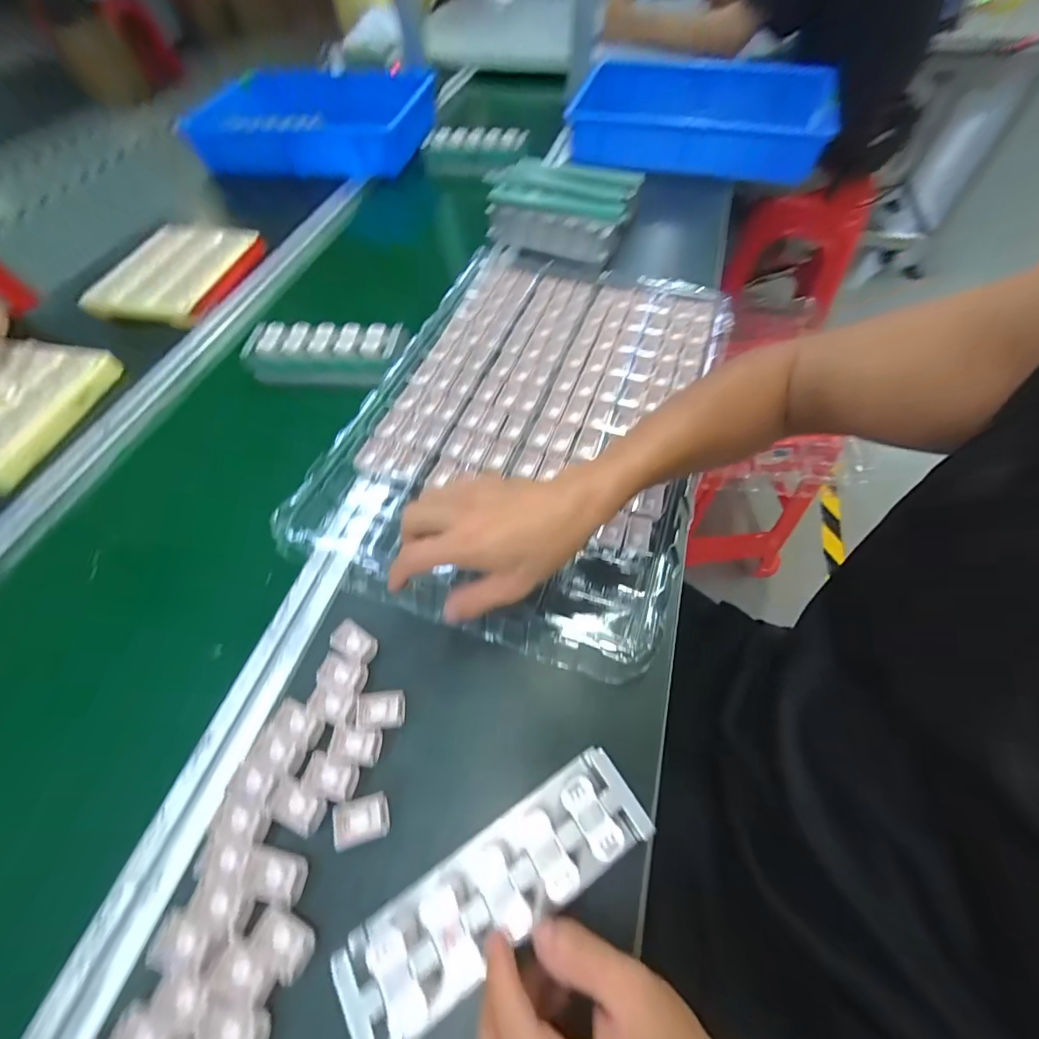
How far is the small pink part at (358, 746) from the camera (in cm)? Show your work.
Opposite edges: (329, 741), (380, 750)
Actual size: about 3.8 cm
Size in pixels = sqrt((380 - 329)^2 + (750 - 741)^2) = 52 px
Focal length: about 440 px
Distance = focal length * actual size / size in pixels = 440 * 3.8 / 52 = 32.2 cm
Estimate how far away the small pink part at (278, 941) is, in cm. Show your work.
Opposite edges: (258, 919), (305, 967)
Actual size: about 4.1 cm
Size in pixels = sqrt((305 - 258)^2 + (967 - 919)^2) = 67 px
Distance = focal length * actual size / size in pixels = 440 * 4.1 / 67 = 26.9 cm
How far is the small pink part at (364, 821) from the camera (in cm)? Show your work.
Opposite edges: (332, 830), (389, 812)
Actual size: about 4.1 cm
Size in pixels = sqrt((389 - 332)^2 + (830 - 812)^2) = 60 px
Distance = focal length * actual size / size in pixels = 440 * 4.1 / 60 = 30.1 cm
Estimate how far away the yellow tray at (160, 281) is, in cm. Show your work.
Opposite edges: (79, 306), (265, 246)
Actual size: about 29.7 cm
Size in pixels = sqrt((265 - 79)^2 + (306 - 246)^2) = 195 px
Distance = focal length * actual size / size in pixels = 440 * 29.7 / 195 = 67.0 cm
